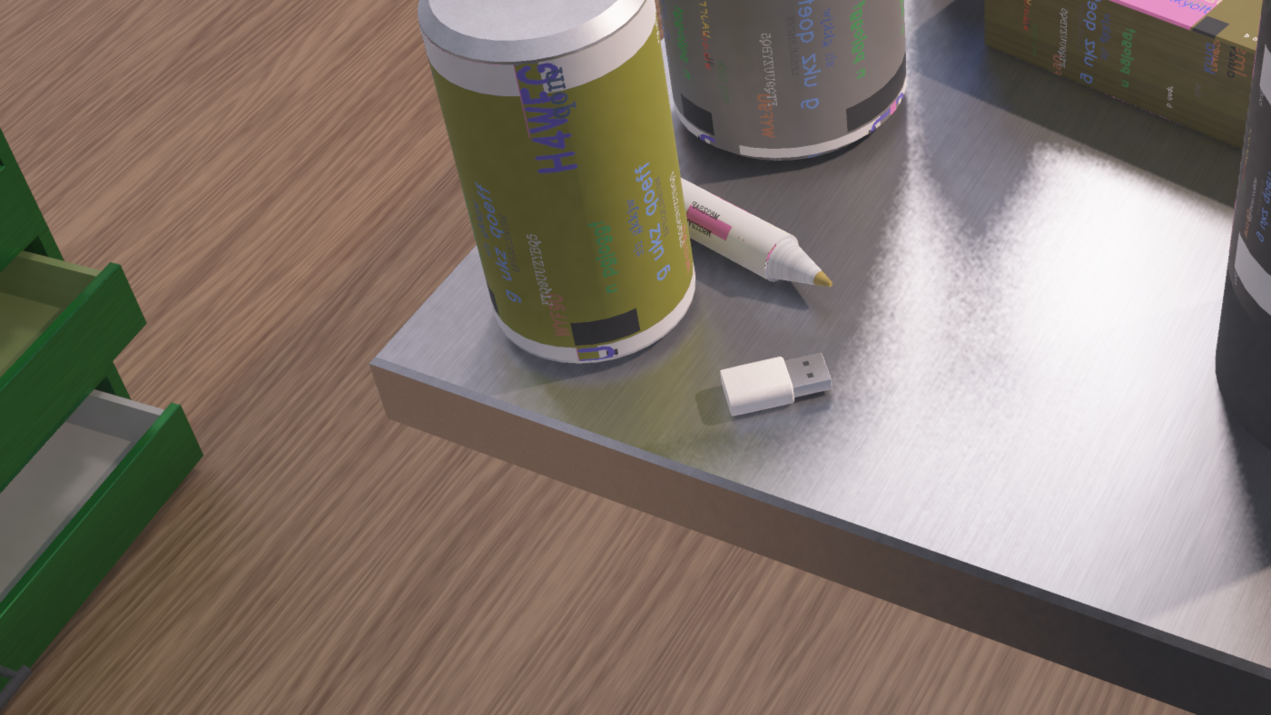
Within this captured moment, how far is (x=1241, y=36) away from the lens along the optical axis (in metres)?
0.56

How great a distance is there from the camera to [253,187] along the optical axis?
2112 mm

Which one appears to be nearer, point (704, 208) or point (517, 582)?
point (704, 208)

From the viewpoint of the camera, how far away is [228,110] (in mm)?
2235

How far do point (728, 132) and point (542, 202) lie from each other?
121 millimetres

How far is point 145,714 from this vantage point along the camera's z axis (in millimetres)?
1574

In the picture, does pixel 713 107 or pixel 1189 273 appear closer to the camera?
pixel 1189 273

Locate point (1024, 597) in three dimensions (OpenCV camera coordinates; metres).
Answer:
(0.104, 0.064, 0.471)

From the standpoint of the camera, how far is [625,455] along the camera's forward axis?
527mm

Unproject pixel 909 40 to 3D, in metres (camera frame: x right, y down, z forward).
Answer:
(0.102, -0.118, 0.652)

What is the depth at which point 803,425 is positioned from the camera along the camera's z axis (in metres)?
0.52

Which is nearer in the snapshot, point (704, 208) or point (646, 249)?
point (646, 249)

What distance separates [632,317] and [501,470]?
120.3 cm

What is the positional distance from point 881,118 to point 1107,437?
157 mm

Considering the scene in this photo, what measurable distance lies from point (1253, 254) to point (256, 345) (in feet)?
5.11

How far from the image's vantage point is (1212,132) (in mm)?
587

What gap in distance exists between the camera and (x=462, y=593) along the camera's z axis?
5.326ft

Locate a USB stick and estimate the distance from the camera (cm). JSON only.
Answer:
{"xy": [773, 382], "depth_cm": 52.4}
